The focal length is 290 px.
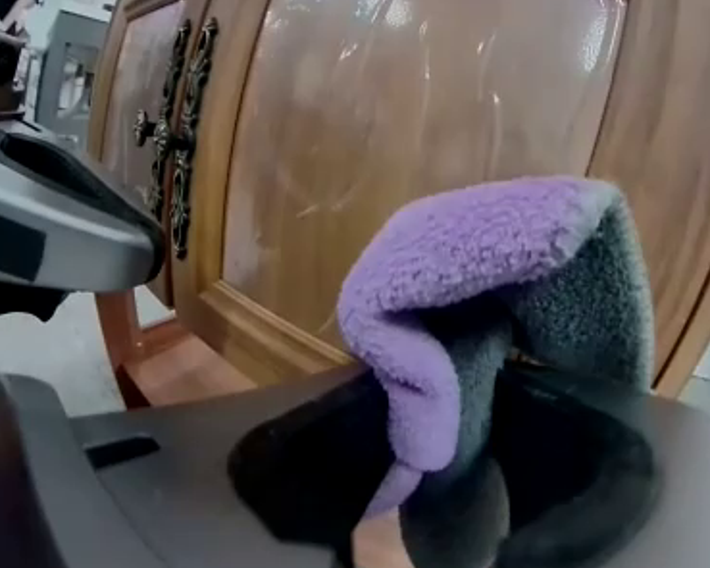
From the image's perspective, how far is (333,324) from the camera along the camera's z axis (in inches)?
5.59

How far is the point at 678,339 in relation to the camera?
6.0 centimetres

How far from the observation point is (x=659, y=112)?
44 mm

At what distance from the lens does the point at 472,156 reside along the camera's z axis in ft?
0.281

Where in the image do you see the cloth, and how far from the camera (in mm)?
(480,266), 57 mm

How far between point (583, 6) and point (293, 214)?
14.5 centimetres

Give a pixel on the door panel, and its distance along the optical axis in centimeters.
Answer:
(410, 124), 9.4 centimeters

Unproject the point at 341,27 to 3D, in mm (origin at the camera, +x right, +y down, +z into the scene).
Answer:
(-13, -106, 97)

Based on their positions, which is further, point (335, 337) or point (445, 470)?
point (335, 337)

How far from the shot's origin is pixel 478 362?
0.086 m

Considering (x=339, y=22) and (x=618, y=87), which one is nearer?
(x=618, y=87)

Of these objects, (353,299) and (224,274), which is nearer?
(353,299)

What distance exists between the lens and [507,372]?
3.20 inches

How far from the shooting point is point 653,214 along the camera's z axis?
56mm

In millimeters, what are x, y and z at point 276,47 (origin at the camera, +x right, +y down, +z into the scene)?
(-47, -111, 117)

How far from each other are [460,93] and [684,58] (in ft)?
0.257

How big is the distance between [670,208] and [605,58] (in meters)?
0.055

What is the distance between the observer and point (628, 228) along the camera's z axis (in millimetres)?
48

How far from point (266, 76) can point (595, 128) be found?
0.148 m
